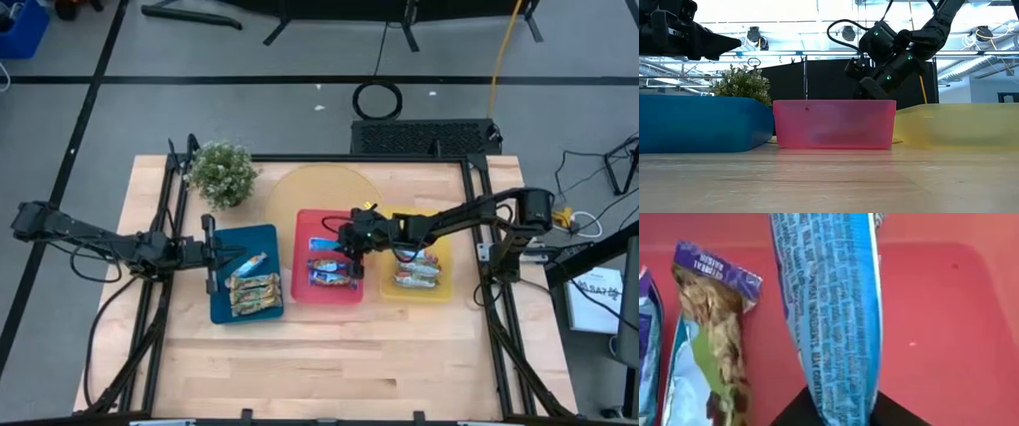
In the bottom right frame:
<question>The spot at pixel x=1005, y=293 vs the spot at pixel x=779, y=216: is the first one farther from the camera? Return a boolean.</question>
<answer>True</answer>
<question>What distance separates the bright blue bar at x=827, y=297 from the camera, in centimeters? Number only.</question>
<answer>7.9</answer>
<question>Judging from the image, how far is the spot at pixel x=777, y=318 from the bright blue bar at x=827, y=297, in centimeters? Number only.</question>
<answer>8.8</answer>
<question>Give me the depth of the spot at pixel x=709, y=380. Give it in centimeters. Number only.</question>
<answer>12.5</answer>
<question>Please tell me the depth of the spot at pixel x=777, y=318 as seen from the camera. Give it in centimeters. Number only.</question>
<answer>16.4</answer>
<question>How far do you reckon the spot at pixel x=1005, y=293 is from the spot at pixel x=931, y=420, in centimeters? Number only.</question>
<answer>7.2</answer>
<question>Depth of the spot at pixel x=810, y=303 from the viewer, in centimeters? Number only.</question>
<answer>8.0</answer>
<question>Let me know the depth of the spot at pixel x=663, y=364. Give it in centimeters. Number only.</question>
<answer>14.7</answer>
